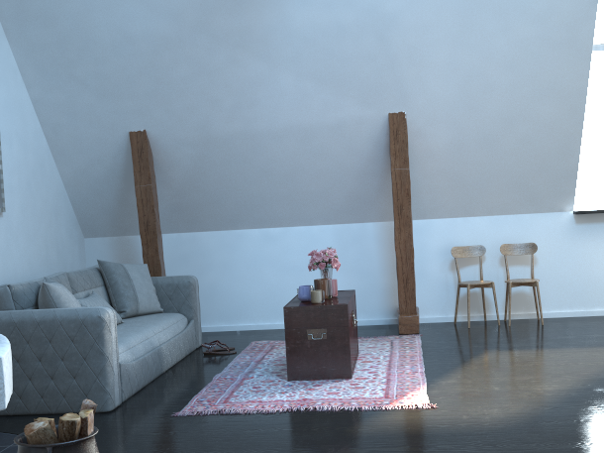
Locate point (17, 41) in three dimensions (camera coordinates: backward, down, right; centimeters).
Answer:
(-699, -148, -227)

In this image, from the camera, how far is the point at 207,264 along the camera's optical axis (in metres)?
8.30

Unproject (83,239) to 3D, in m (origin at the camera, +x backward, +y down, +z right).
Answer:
(-8.41, 0.12, -2.10)

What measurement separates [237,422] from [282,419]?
25 centimetres

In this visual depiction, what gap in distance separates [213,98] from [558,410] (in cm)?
394

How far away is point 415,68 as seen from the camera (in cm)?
699

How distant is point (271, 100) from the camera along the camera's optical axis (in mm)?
7258

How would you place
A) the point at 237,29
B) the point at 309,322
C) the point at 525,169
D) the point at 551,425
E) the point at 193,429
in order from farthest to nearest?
the point at 525,169 > the point at 237,29 > the point at 309,322 > the point at 193,429 > the point at 551,425

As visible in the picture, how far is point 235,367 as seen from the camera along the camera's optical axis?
6.37m

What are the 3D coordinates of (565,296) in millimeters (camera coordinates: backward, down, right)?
(-7938, 635, 2381)

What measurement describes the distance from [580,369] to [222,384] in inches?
91.2

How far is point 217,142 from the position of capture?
24.9 ft

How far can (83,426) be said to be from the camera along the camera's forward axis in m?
3.44

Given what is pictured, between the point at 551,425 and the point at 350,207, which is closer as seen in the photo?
the point at 551,425

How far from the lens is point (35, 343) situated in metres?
5.16

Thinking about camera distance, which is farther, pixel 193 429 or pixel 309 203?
pixel 309 203

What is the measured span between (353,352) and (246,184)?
2340mm

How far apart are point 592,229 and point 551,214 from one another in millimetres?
388

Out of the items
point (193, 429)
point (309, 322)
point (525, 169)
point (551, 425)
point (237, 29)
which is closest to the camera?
point (551, 425)

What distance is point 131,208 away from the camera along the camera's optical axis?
8150 millimetres

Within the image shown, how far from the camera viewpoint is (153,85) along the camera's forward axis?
7.22 m

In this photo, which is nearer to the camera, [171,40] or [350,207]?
[171,40]

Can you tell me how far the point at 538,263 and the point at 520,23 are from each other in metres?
2.32
